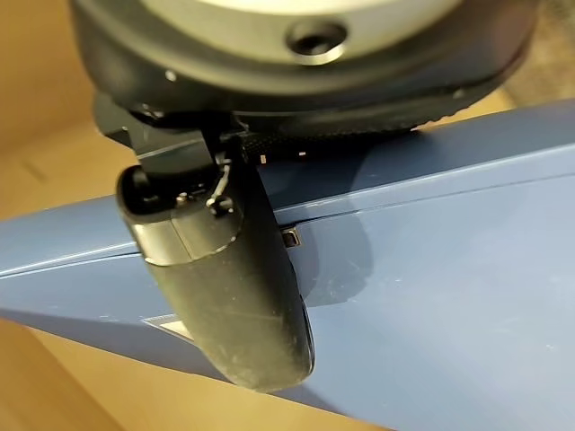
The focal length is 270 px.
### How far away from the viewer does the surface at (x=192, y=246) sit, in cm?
5.8

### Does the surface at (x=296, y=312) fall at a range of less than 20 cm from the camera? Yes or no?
Yes.

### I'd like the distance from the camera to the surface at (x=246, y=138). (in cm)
6.9

